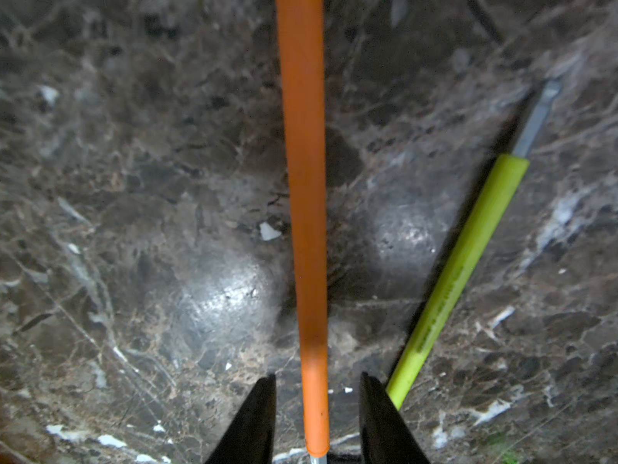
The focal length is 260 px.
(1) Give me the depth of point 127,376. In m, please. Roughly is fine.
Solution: 0.12
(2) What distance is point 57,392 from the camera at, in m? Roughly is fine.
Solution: 0.12
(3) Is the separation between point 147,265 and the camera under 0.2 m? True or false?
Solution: True
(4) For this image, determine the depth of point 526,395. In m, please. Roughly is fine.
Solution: 0.12
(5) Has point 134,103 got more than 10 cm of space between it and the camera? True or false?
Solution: False
